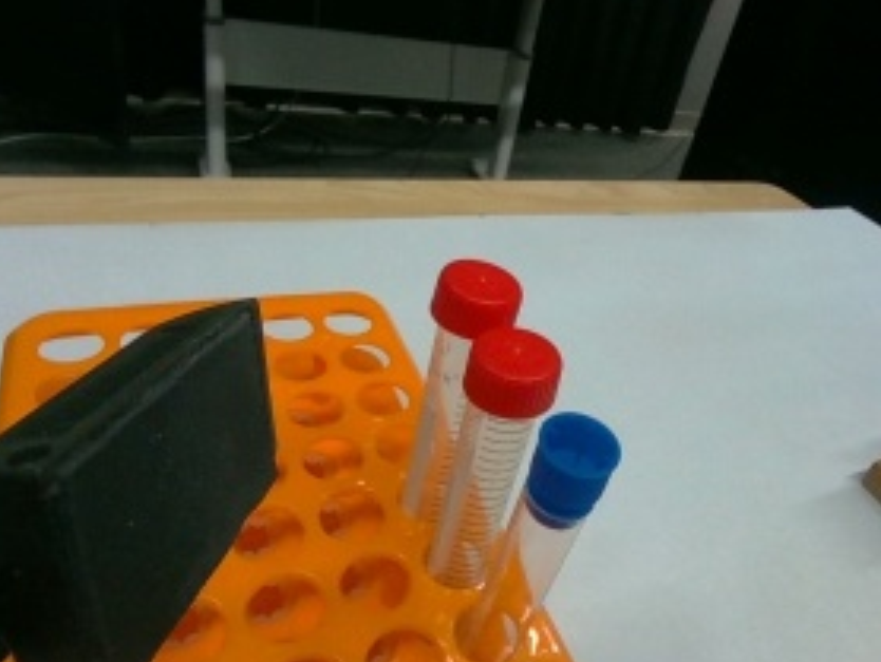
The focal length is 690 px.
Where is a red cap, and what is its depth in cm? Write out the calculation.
Pixel: (511, 378)
Opposite edges: (467, 373), (559, 373)
Size in the image = 559 - 467 = 92 px
Real size ≈ 2.0 cm
Distance = focal length · real size / size in the image = 690 · 2.0 / 92 = 15.0 cm
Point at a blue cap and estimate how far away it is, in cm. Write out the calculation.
Pixel: (578, 454)
Opposite edges: (545, 514), (592, 420)
Size in the image = √((592 - 545)² + (514 - 420)²) = 105 px
Real size ≈ 2.0 cm
Distance = focal length · real size / size in the image = 690 · 2.0 / 105 = 13.1 cm
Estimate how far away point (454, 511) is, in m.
0.170
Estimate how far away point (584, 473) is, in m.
0.129
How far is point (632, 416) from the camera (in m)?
0.334
